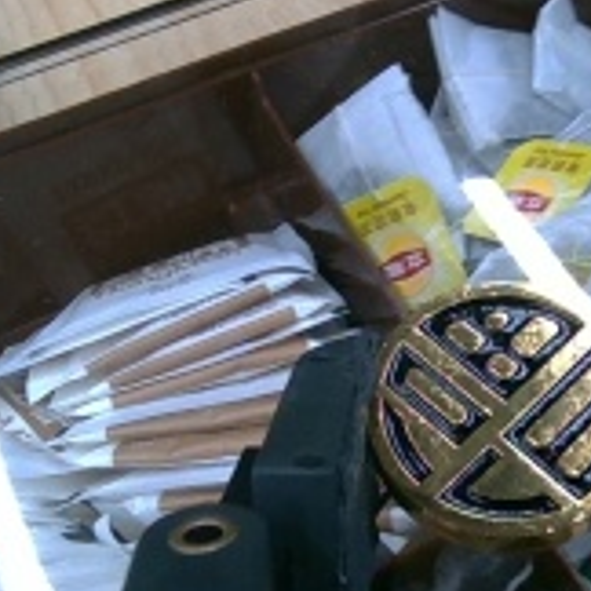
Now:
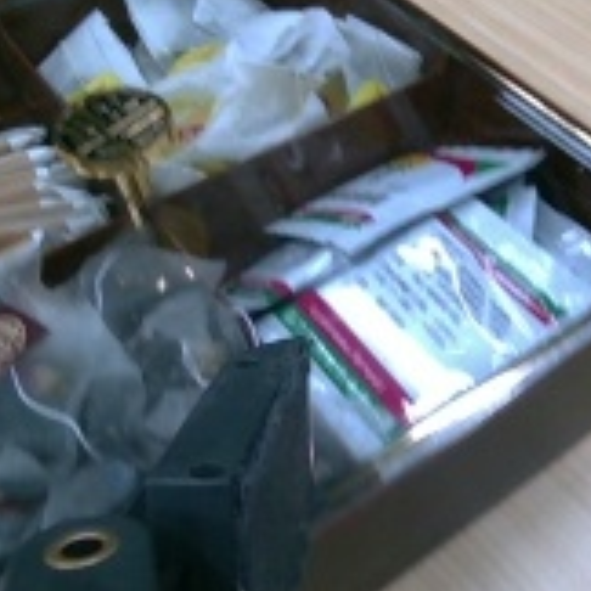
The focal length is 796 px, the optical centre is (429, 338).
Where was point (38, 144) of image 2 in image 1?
[306, 288]
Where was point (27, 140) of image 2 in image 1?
[290, 281]
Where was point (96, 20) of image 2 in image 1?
[392, 79]
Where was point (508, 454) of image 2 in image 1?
out of view
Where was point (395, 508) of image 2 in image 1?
out of view
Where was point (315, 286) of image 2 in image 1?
out of view
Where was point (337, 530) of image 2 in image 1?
out of view
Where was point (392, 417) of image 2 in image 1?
out of view
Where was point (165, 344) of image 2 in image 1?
out of view
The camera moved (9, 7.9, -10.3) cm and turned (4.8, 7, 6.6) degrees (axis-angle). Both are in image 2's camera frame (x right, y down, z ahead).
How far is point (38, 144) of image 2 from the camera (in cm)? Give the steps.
Same point in image 1: (306, 288)
Lens distortion: small
With the camera's turn undone = (306, 288) rotated by (-4.8, -7, -6.6) degrees = (203, 375)
Disparity in y = 375 - 144 = 231 px
Pixels from centre = 375 - 338 = 37 px
Depth = (focal length · move down - pixels from centre · move ahead) / disparity = (796 · 7.9 - 37 · (-10.3)) / 231 = (6288.4 - (-381.1)) / 231 = 6669.5 / 231 = 28.9 cm
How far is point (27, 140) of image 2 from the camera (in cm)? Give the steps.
Same point in image 1: (290, 281)
Lens distortion: small
With the camera's turn undone = (290, 281) rotated by (-4.8, -7, -6.6) degrees = (186, 370)
Disparity in y = 370 - 140 = 230 px
Pixels from centre = 370 - 338 = 32 px
Depth = (focal length · move down - pixels from centre · move ahead) / disparity = (796 · 7.9 - 32 · (-10.3)) / 230 = (6288.4 - (-329.6)) / 230 = 6618 / 230 = 28.8 cm
